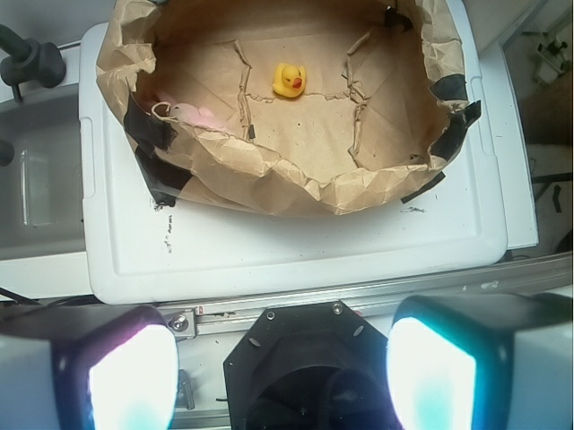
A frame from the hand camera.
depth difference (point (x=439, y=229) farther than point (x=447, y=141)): 11.8 cm
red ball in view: False
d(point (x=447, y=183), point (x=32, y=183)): 45.8 cm
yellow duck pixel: (x=287, y=81)
